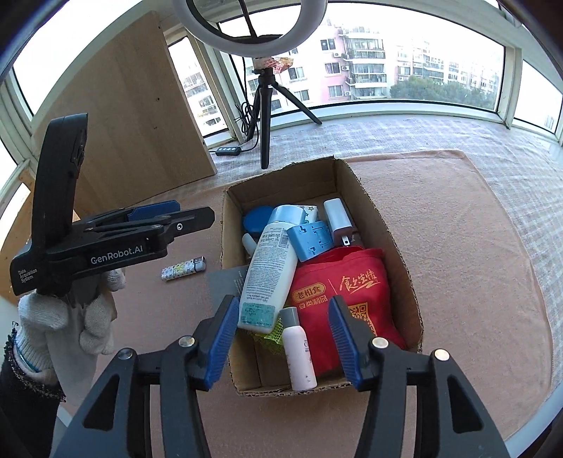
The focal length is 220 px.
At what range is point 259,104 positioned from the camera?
0.350 m

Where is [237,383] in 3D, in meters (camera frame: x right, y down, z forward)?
(-0.038, 0.118, 0.156)

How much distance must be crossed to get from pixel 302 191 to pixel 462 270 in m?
0.252

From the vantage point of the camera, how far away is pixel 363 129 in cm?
41.0

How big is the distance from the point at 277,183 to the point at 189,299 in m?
0.207

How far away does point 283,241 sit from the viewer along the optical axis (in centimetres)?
21.5

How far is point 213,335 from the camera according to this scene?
3.15 inches

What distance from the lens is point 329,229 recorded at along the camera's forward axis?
252 millimetres

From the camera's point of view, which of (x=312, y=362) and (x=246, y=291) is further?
(x=246, y=291)

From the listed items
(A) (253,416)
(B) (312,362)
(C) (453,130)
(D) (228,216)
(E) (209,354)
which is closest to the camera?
(E) (209,354)

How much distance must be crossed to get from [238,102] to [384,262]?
0.438m

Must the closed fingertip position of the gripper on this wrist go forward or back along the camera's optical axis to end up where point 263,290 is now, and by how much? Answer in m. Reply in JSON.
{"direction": "forward", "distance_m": 0.059}

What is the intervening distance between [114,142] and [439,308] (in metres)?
0.658

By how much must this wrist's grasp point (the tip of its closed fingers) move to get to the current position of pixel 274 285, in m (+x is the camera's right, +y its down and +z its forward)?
(-0.008, 0.000, 0.061)

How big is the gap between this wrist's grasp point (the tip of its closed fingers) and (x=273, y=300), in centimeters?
5.6

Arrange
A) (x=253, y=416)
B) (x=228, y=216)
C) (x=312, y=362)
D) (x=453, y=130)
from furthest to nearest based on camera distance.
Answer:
1. (x=453, y=130)
2. (x=228, y=216)
3. (x=253, y=416)
4. (x=312, y=362)

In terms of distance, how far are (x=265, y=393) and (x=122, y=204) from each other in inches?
22.87

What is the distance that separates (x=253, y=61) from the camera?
10.70 inches

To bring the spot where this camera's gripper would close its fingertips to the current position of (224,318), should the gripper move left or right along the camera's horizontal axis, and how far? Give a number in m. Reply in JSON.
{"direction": "left", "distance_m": 0.028}

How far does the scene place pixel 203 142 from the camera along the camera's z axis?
38.2 centimetres

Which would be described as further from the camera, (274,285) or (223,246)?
(223,246)

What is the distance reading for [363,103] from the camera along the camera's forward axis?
446mm

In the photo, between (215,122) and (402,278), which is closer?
(402,278)

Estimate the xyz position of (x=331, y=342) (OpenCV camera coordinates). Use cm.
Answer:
(4.0, 7.9, 15.9)

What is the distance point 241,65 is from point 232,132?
174mm

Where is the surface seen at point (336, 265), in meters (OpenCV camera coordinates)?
(0.051, 0.020, 0.200)

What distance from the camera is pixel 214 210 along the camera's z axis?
0.364 metres
